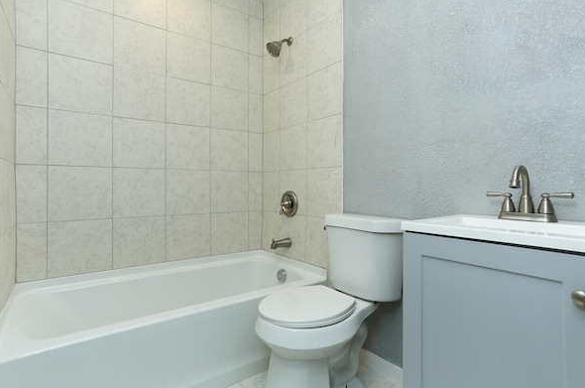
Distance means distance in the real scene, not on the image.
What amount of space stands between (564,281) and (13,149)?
2.19 metres

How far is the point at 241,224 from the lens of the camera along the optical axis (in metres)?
2.35

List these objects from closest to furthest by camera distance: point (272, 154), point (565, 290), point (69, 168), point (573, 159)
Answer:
1. point (565, 290)
2. point (573, 159)
3. point (69, 168)
4. point (272, 154)

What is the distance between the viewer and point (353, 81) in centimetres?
174

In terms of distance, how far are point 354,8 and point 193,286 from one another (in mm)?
1949

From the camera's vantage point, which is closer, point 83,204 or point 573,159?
point 573,159

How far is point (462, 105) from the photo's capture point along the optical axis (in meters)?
1.30

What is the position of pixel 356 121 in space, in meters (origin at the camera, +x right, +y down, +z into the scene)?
(0.36, -0.40, 1.74)

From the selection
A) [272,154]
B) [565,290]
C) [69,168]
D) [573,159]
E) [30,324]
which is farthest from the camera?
[272,154]

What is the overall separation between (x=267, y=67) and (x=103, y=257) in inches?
67.5

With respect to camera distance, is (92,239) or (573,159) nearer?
(573,159)

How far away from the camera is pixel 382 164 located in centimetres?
162

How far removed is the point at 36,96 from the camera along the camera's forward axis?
1584 millimetres

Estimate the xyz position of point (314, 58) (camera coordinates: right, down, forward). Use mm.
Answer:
(140, -860, 1965)

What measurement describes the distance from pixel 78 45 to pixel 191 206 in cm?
111

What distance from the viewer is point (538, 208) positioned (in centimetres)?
105

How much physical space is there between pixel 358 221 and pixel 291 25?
1507 millimetres

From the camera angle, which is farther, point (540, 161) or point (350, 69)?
point (350, 69)

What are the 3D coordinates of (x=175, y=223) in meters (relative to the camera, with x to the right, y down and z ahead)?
(-0.77, 0.20, 2.04)

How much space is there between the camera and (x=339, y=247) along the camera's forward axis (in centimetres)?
155

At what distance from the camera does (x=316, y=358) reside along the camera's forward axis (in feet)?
4.14

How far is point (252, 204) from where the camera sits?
240 centimetres

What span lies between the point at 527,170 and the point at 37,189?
2.22 meters
